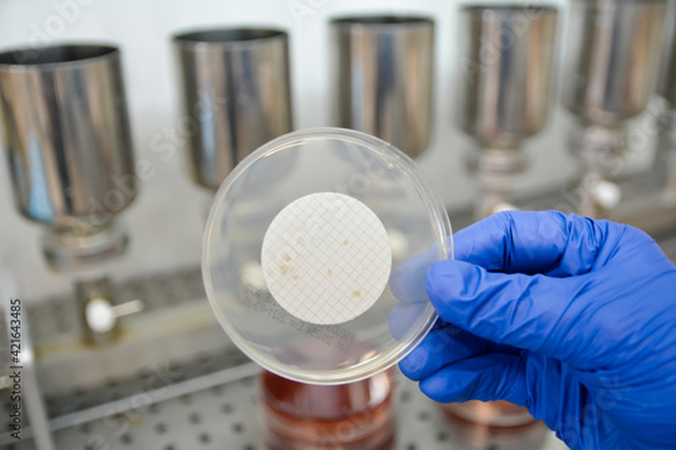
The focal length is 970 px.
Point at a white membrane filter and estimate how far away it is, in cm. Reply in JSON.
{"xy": [326, 258], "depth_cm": 34.7}
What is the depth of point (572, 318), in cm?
33.8
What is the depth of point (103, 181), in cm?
40.2
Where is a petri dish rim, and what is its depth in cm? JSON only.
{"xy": [437, 230], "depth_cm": 34.9}
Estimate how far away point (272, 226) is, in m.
0.349
